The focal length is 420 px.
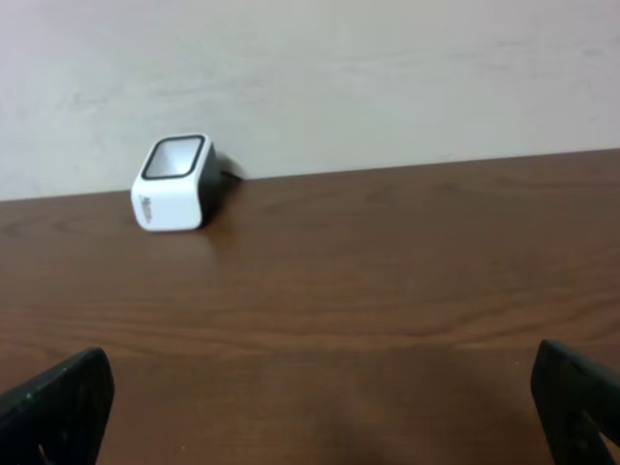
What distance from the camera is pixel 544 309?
32.3 cm

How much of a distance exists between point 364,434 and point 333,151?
41.1 cm

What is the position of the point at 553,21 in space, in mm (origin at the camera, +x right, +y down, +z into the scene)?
(283, -245, 477)

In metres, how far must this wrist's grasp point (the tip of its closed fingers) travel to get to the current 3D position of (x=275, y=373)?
0.226

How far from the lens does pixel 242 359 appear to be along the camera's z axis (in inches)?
12.77

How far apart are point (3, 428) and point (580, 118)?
2.080ft

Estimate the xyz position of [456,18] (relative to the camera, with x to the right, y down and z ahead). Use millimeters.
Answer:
(173, -252, 488)

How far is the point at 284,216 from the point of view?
514 millimetres

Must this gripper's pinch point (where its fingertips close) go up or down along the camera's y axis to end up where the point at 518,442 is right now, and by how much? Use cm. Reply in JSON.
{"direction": "down", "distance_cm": 8.7}

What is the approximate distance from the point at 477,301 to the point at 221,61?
42.9cm

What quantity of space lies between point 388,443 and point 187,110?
0.498m

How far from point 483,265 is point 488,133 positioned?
25.1 centimetres

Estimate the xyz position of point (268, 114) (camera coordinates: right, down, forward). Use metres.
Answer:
(-0.057, -0.162, 0.575)

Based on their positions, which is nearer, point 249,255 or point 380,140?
point 249,255

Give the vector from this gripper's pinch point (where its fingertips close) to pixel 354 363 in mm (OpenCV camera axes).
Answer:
(32, 61, 211)

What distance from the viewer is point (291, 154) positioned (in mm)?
602

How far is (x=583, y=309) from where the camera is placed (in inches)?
12.46

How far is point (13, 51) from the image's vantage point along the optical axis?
1.876 ft

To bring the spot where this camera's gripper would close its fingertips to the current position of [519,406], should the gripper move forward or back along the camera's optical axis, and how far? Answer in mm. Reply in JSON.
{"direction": "forward", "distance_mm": 163}

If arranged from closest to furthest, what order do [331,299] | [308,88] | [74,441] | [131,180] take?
[74,441] < [331,299] < [308,88] < [131,180]

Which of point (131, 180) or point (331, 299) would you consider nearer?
point (331, 299)

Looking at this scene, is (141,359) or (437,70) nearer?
(141,359)

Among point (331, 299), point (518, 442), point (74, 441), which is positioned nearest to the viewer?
point (74, 441)

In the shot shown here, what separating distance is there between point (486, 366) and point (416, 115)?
363 mm

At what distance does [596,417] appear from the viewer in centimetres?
7.5

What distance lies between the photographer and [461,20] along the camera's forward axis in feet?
1.601

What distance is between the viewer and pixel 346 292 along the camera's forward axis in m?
0.374
